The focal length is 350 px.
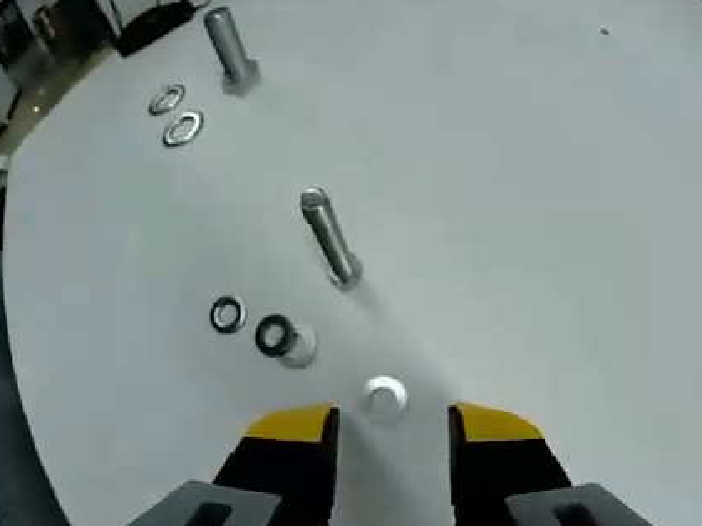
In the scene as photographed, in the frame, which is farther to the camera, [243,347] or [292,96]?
[292,96]

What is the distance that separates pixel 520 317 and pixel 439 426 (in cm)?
5.8

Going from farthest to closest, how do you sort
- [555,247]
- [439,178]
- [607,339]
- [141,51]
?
[141,51], [439,178], [555,247], [607,339]

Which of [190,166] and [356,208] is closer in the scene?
[356,208]

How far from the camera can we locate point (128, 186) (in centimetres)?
21.7

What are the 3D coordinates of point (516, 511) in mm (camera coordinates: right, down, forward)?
(30, 49, 50)

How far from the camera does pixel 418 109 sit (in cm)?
20.0

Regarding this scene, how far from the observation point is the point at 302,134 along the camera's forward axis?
205 mm

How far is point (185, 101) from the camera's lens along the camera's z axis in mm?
247

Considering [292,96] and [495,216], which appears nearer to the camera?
[495,216]

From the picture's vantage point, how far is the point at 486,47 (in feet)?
0.728

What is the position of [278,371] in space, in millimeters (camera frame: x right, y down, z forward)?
(-32, 47, 149)

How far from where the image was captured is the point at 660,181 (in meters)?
0.154

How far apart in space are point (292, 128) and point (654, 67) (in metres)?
0.330

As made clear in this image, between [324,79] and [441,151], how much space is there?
106 millimetres

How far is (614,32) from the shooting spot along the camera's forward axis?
22.5 centimetres

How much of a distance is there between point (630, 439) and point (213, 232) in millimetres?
235

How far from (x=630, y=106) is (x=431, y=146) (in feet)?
0.551

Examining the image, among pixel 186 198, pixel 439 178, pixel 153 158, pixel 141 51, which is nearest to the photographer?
pixel 439 178

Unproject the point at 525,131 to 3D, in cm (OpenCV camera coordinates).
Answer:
(10.3, -7.8, 18.2)

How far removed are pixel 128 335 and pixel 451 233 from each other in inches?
7.16

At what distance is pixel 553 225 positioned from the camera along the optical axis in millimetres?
156

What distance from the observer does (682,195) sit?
14.7 centimetres
